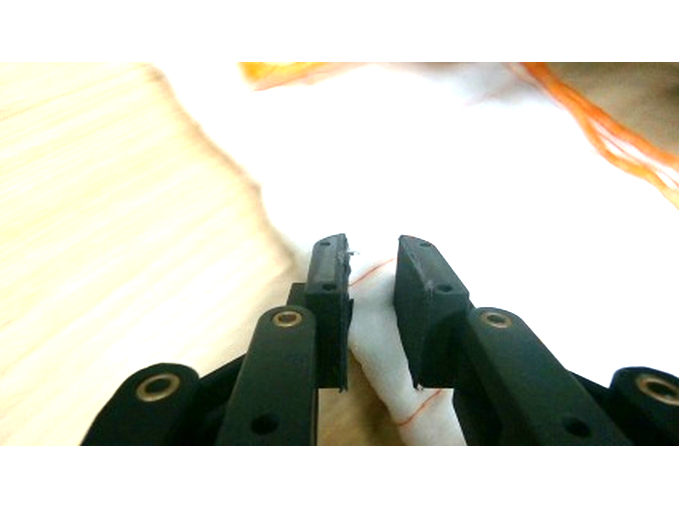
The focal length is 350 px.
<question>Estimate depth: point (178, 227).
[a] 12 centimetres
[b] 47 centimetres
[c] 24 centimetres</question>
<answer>[a] 12 centimetres</answer>
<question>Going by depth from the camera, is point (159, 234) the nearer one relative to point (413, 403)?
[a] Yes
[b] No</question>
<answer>[b] No</answer>
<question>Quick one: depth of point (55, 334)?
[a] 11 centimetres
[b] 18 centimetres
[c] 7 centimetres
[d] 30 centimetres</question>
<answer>[a] 11 centimetres</answer>
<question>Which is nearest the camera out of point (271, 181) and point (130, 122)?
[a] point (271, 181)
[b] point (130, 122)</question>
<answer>[a] point (271, 181)</answer>
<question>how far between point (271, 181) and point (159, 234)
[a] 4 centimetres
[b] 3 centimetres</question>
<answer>[a] 4 centimetres</answer>
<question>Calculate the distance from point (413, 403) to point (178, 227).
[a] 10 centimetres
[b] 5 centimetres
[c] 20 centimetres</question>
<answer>[a] 10 centimetres</answer>
